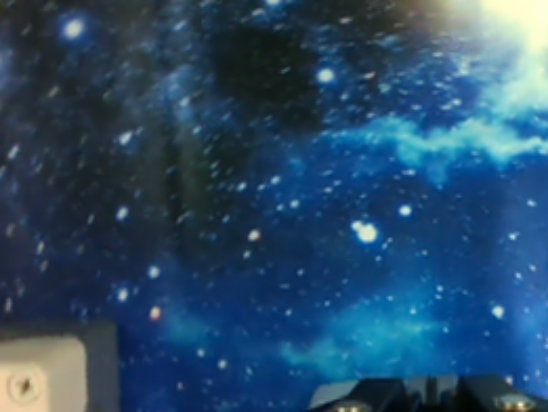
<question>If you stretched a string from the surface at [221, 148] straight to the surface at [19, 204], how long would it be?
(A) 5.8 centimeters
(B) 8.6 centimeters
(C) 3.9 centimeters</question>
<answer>B</answer>
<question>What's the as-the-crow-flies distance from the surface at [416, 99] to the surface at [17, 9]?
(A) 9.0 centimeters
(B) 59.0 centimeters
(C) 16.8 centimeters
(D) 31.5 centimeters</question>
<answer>C</answer>
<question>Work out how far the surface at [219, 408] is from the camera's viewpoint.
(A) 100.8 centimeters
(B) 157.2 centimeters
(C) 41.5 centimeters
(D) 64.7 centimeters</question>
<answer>C</answer>
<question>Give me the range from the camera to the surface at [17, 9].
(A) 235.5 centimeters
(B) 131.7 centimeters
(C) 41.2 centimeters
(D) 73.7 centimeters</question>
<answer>C</answer>
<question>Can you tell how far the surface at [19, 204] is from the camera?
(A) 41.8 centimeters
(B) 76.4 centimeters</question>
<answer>A</answer>
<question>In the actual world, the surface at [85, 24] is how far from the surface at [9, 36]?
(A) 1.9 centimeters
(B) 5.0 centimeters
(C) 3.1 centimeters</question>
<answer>C</answer>
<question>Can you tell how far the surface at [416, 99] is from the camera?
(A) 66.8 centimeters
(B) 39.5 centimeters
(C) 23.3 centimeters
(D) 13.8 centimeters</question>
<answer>B</answer>
